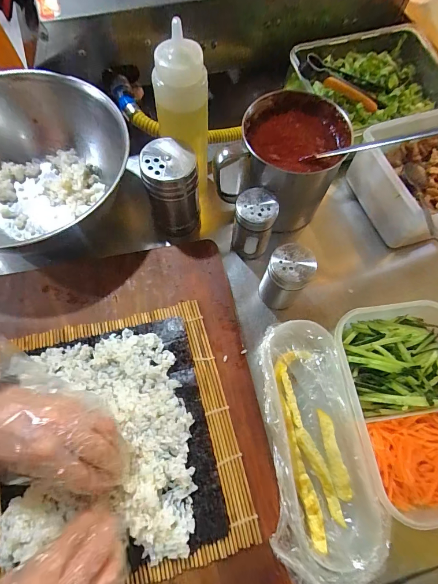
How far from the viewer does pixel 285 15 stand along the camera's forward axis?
44.3cm

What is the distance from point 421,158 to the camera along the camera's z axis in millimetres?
449

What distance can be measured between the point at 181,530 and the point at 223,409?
0.106 meters

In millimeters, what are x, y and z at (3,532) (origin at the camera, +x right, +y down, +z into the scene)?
(-182, 203, 276)

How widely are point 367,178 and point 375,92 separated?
0.142 m

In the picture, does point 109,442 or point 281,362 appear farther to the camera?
point 281,362

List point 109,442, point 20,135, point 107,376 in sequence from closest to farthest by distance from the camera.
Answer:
point 109,442 → point 107,376 → point 20,135

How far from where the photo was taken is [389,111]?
1.506ft

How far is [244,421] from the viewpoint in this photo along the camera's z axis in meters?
0.328

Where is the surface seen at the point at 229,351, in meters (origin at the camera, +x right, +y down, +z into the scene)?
(0.012, 0.064, 0.354)

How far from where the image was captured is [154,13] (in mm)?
383

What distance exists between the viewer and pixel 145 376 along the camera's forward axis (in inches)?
13.07

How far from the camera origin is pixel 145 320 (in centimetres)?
36.3

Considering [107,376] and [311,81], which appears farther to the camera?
[311,81]

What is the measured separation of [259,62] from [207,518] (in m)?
0.596

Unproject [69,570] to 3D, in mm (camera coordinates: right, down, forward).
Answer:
(-103, 192, 225)

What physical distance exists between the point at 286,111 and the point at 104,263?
27.6 cm

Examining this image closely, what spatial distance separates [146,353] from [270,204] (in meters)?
0.206

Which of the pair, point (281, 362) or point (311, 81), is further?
point (311, 81)

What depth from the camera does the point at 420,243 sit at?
17.24 inches

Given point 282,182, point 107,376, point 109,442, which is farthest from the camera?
point 282,182

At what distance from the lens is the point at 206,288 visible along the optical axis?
0.380 m
